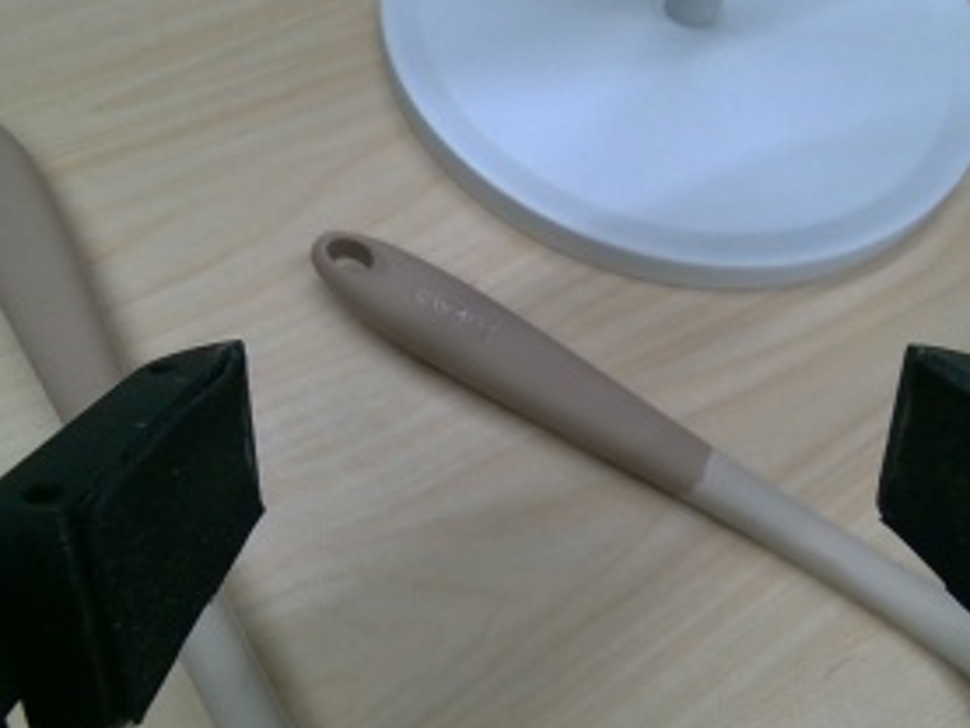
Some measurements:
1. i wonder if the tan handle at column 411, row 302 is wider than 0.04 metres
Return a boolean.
False
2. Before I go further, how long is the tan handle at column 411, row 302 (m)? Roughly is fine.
0.12 metres
